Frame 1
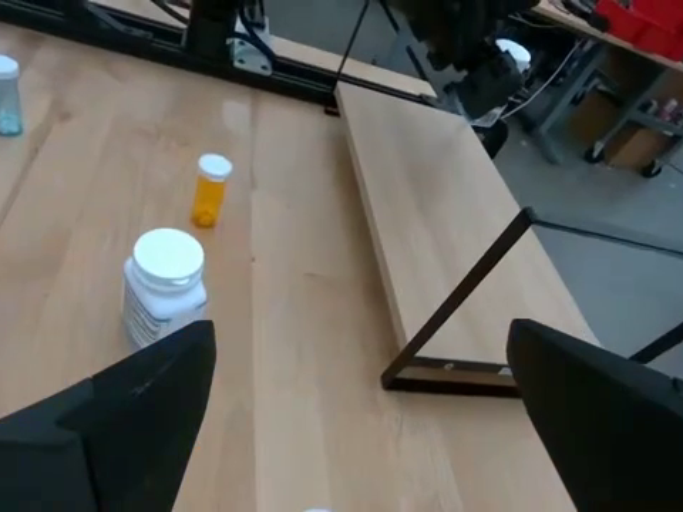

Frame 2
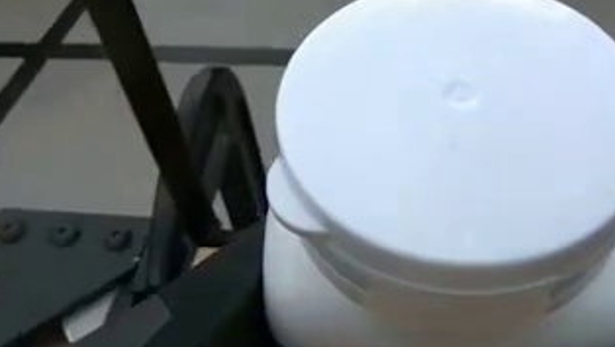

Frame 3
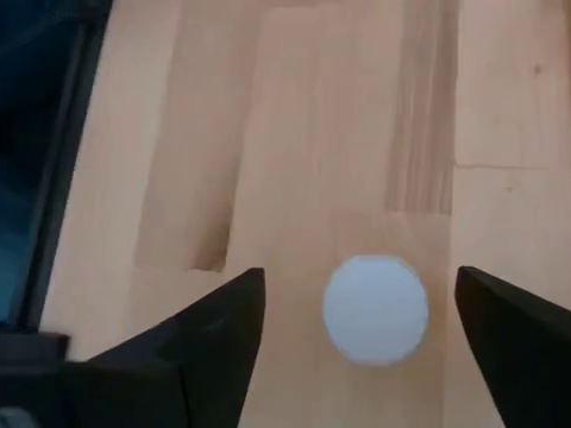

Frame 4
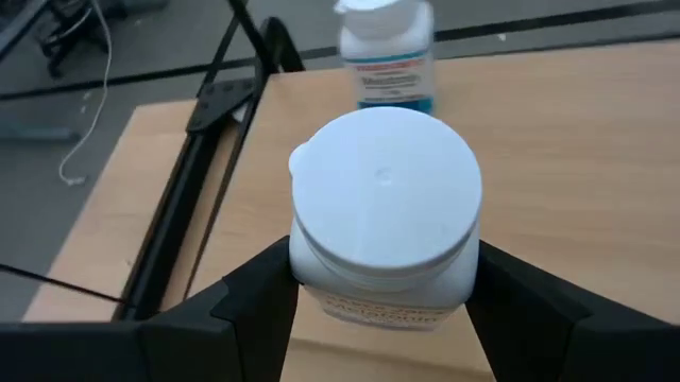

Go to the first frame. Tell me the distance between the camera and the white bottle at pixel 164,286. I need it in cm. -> 24.9
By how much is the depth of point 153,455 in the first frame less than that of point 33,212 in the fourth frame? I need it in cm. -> 166.0
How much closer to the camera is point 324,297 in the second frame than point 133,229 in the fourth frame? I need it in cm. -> 21.6
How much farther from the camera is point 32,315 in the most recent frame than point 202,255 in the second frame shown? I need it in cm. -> 9.1
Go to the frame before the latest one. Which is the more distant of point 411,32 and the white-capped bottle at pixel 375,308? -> point 411,32
